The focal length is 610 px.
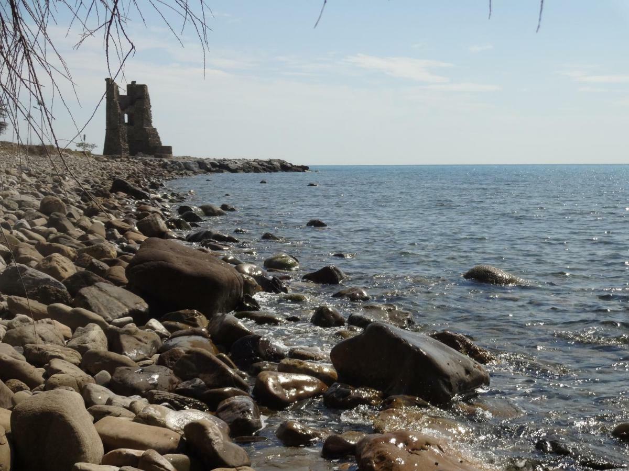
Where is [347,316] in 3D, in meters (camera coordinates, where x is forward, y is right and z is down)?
(8.04, 0.43, 1.06)

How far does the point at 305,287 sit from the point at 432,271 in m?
2.82

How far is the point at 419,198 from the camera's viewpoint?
3441cm

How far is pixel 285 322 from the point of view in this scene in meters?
7.61

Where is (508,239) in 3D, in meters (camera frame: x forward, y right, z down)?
(16.53, 5.24, 0.11)

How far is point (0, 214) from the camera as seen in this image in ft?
29.3

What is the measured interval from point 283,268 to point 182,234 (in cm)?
445

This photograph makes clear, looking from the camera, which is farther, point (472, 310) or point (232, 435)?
point (472, 310)

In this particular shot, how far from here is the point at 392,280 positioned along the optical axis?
34.6 ft

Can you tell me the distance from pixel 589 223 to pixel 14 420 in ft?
70.0

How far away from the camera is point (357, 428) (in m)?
4.67

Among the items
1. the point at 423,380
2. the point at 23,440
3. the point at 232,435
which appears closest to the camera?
the point at 23,440

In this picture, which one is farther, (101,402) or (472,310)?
(472,310)

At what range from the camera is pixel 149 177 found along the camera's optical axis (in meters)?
32.1

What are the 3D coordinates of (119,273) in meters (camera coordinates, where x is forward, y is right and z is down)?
(7.83, -2.49, 0.49)

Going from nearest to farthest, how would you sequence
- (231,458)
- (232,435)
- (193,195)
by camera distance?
1. (231,458)
2. (232,435)
3. (193,195)

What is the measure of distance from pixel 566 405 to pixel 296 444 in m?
2.46

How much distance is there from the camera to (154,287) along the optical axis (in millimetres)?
7262

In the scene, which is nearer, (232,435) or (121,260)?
(232,435)

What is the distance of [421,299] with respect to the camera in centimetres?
925

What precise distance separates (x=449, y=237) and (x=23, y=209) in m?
10.6

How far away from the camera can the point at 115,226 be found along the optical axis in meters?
11.6

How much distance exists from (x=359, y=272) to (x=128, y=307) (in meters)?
5.54
